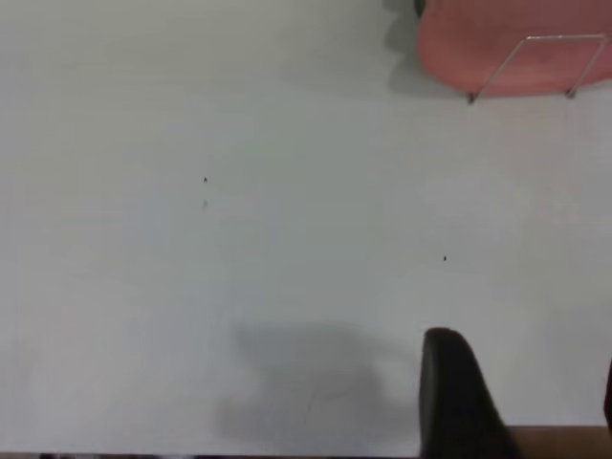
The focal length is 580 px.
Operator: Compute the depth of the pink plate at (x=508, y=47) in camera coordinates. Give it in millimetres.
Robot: 442 mm
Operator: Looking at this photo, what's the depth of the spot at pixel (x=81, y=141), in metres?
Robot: 0.53 m
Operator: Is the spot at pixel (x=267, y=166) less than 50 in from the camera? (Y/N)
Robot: Y
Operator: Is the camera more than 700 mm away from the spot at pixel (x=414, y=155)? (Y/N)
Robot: N
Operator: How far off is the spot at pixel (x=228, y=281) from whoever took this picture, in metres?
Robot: 0.50 m
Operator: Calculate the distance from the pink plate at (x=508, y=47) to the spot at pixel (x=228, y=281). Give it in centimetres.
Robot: 29 cm
